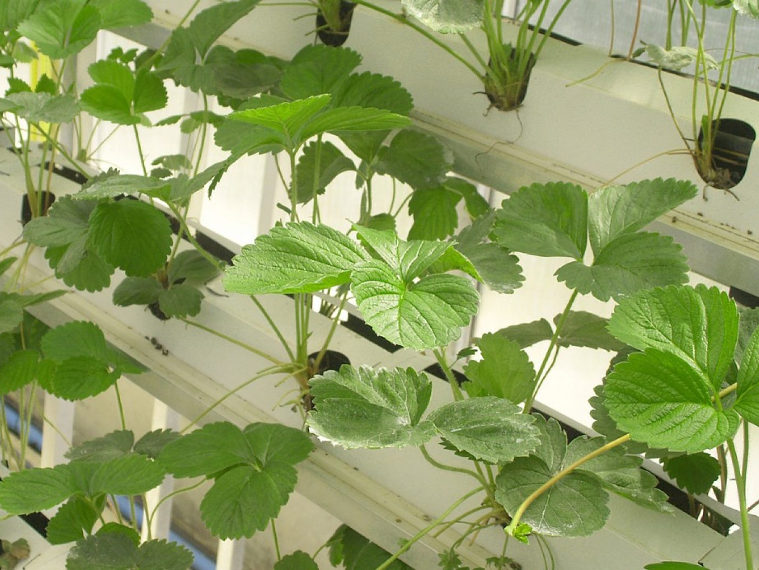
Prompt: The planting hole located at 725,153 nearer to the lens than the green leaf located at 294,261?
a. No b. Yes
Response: a.

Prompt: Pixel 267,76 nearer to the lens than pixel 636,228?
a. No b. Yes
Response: a.

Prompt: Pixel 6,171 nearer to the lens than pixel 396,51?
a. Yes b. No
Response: b.

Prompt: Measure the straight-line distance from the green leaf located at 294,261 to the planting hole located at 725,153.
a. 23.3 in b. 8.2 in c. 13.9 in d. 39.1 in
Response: c.

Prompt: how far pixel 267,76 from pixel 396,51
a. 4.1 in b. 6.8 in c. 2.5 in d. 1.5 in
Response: a.

